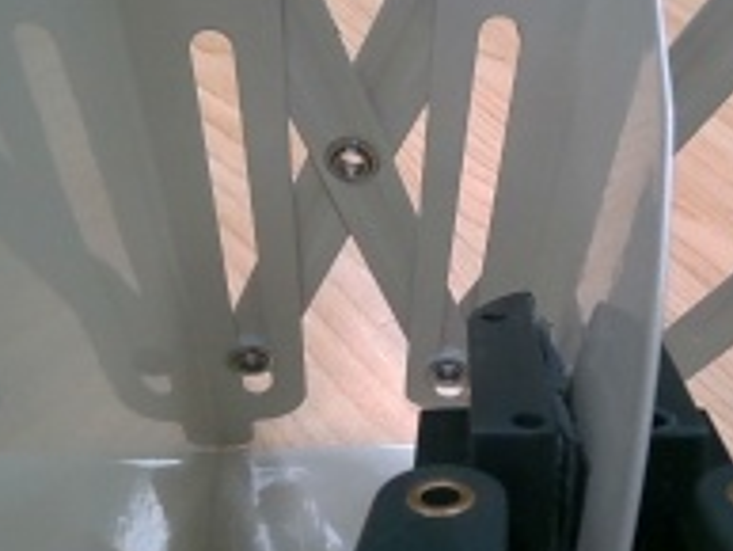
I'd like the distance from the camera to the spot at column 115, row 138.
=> I'd estimate 12.3 cm.
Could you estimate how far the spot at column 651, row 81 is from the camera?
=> The depth is 7.3 cm.
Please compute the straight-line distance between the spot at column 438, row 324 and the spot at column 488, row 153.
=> About 16.8 cm apart.
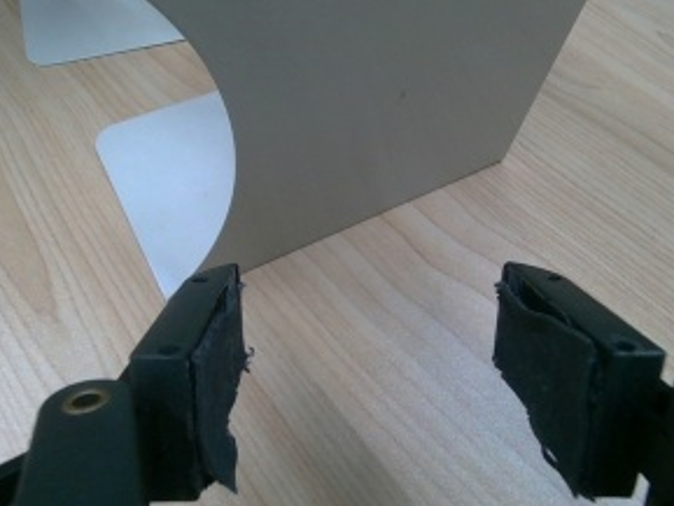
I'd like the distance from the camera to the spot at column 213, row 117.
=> I'd estimate 20.3 cm.
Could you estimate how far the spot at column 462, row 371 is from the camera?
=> The depth is 15.4 cm.
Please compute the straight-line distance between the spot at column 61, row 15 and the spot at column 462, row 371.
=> About 23.3 cm apart.
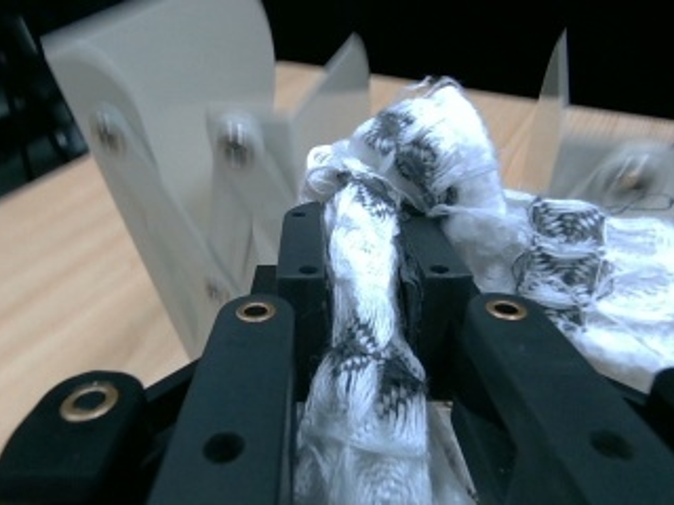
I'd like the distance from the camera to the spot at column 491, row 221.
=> I'd estimate 10.1 cm.
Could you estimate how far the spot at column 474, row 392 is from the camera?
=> The depth is 7.4 cm.
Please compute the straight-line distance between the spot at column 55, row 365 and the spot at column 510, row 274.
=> About 25.3 cm apart.
